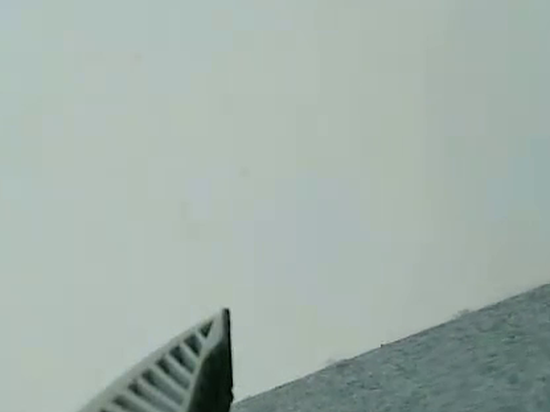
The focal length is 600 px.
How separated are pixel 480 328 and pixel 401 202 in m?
0.115

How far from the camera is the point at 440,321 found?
1.673 ft

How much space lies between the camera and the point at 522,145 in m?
0.477

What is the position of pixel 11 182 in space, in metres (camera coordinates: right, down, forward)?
(-0.189, -0.016, 0.437)

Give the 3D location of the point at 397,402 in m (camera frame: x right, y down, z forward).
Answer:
(0.080, 0.128, 0.385)

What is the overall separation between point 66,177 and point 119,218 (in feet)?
0.157

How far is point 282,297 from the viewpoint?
48.9 centimetres

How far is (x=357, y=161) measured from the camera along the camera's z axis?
469 mm

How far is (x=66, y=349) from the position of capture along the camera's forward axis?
0.475m

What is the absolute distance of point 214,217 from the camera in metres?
0.467

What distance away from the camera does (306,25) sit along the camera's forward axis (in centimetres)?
43.7

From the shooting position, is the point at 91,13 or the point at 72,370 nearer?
the point at 91,13

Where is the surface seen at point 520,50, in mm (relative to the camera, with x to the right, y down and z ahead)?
(188, -119, 457)

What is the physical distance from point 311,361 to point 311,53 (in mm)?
247

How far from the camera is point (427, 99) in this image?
0.460 meters

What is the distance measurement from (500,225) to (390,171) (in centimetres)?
11.0

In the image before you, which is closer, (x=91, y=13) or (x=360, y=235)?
(x=91, y=13)

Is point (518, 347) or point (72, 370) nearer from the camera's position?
point (518, 347)

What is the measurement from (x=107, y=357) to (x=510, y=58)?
393 millimetres

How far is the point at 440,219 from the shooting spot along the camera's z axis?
49.1cm

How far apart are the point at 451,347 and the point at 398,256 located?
0.092m
